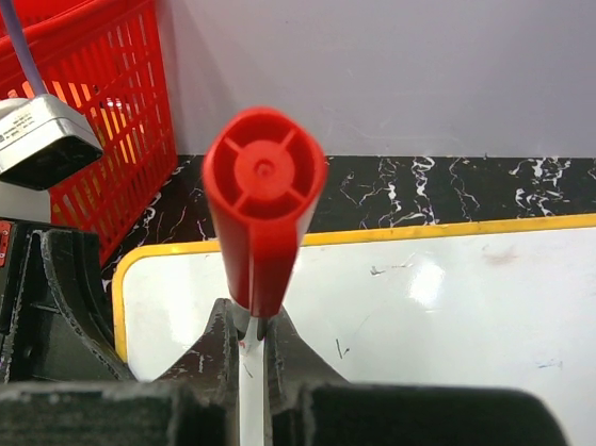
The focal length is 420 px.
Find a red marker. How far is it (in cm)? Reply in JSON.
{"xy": [266, 170], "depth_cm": 4.9}
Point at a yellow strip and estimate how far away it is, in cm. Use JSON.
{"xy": [578, 220], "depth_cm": 17.7}
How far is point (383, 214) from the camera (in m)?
0.47
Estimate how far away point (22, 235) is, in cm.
18.9
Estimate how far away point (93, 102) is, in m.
0.40
